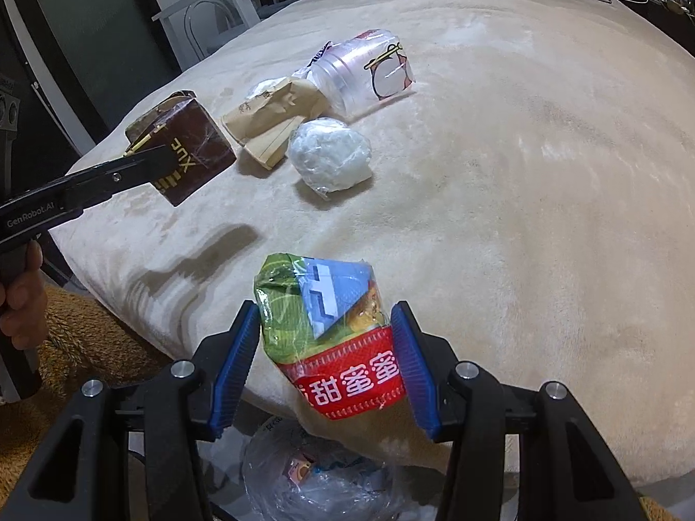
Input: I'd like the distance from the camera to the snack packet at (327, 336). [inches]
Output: 4.3
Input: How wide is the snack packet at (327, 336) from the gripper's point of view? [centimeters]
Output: 4.8
